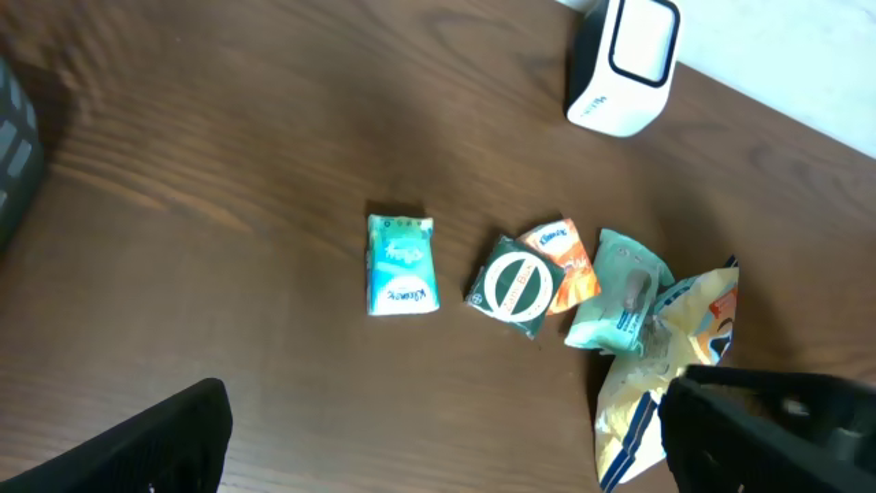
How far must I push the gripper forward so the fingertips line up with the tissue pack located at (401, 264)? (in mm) 221 mm
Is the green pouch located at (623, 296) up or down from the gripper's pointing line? down
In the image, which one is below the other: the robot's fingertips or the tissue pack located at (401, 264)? the robot's fingertips
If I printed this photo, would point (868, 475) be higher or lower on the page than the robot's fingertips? lower
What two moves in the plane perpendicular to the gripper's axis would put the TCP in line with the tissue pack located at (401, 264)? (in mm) 30 mm to the left, 85 mm down
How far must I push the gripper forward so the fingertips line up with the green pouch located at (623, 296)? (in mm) 261 mm
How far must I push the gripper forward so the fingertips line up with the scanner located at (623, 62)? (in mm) 380 mm
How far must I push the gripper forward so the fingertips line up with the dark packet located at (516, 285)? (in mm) 237 mm
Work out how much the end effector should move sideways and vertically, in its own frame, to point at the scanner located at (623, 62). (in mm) 170 mm to the right, 45 mm up
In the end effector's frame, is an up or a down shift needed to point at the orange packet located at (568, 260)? down
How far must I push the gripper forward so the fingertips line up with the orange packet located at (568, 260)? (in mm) 273 mm
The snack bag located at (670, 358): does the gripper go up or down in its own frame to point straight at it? down
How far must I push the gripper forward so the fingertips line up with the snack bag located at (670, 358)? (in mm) 218 mm
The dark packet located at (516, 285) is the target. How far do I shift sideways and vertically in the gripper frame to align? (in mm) 60 mm to the right, 113 mm down
